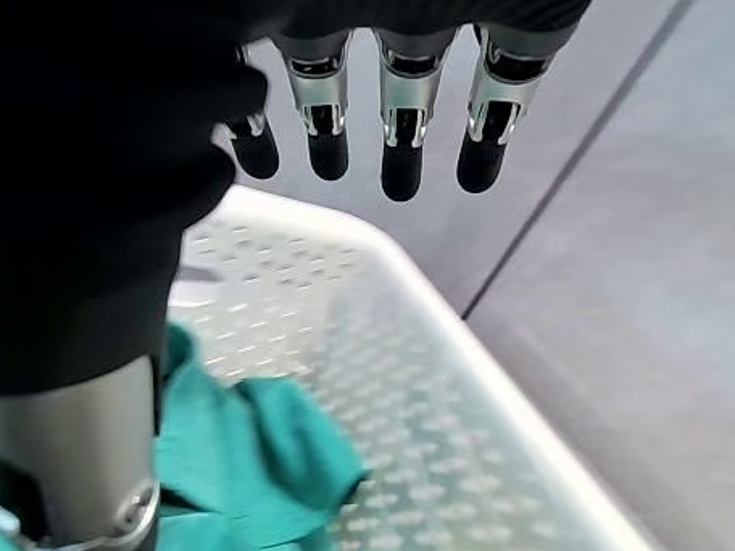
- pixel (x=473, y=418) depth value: 23.0 cm
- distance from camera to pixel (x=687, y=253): 43.5 cm
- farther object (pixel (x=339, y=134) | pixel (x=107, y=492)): Pixel (x=339, y=134)
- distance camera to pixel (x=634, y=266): 46.0 cm
